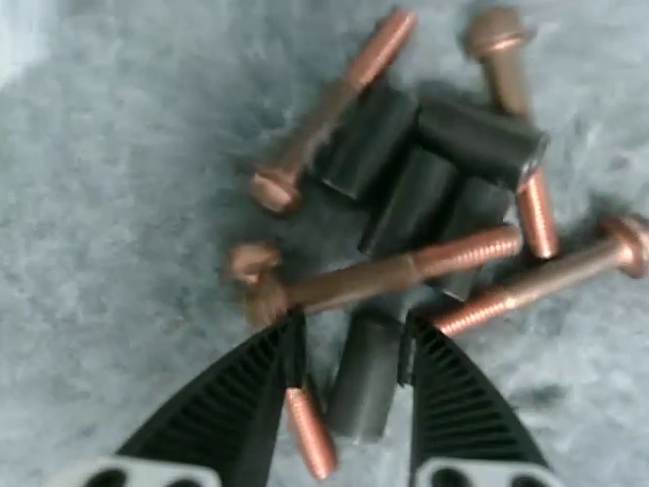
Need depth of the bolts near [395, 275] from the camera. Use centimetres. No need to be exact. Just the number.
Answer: 13
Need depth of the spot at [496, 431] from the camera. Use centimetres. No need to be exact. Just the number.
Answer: 9
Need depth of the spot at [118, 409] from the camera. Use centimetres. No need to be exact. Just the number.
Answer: 14
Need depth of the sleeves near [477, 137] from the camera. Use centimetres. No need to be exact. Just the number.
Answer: 13
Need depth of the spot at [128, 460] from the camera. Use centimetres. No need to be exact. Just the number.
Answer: 7
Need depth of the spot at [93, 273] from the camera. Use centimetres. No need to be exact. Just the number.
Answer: 14
